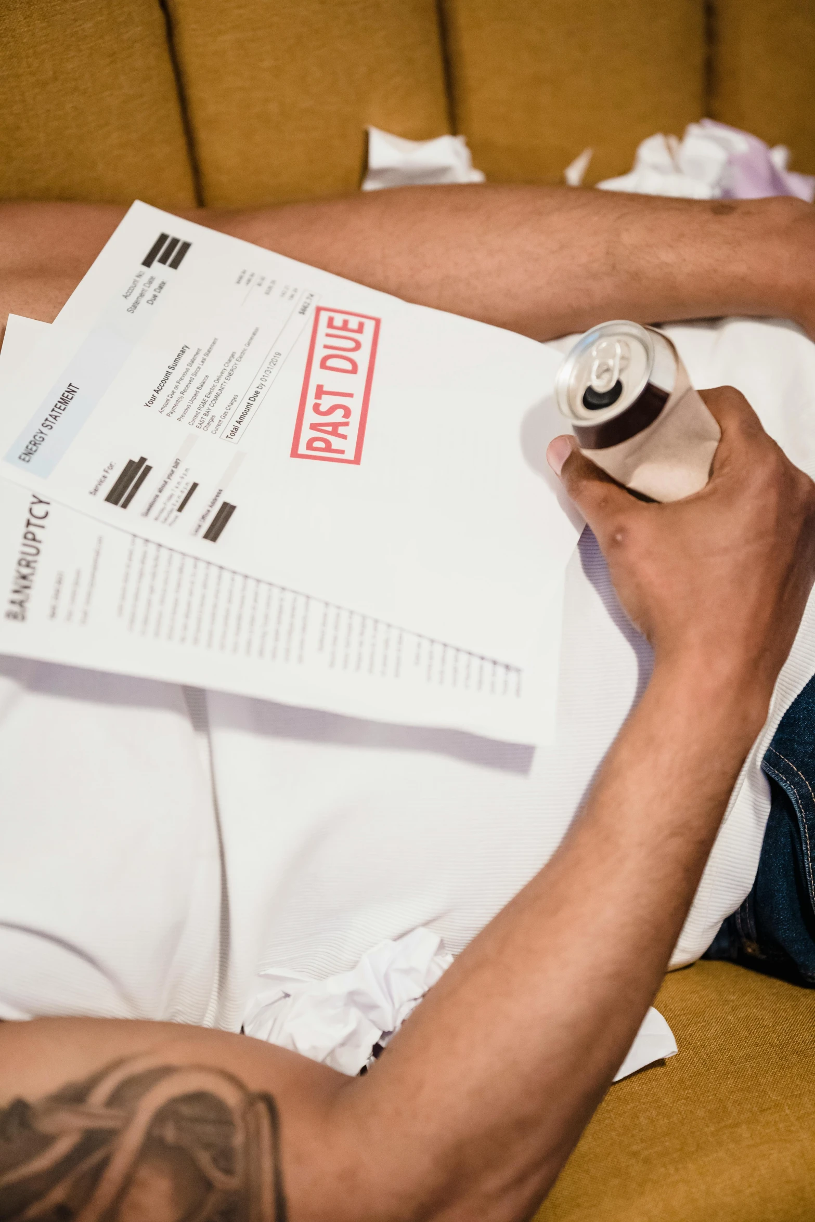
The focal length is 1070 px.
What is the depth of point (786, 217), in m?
0.732
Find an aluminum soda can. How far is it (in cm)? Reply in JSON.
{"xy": [637, 411], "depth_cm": 53.5}
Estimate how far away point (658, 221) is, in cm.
73.8
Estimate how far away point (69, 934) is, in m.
0.598
